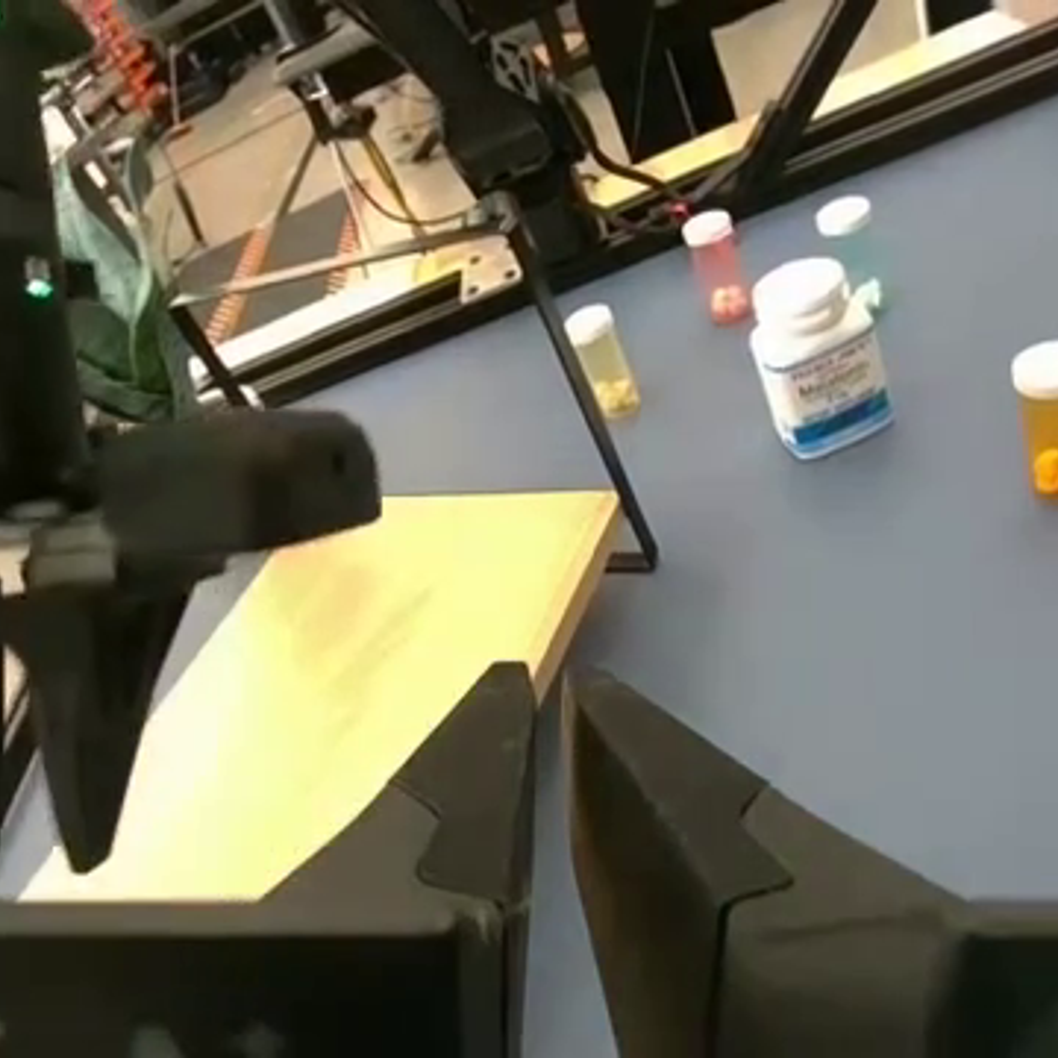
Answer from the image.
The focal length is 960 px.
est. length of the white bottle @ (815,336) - 9.0 cm
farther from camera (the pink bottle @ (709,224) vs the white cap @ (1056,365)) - the pink bottle
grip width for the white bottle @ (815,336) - 5.1 cm
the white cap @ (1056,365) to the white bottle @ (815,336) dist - 9.8 cm
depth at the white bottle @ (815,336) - 41.6 cm
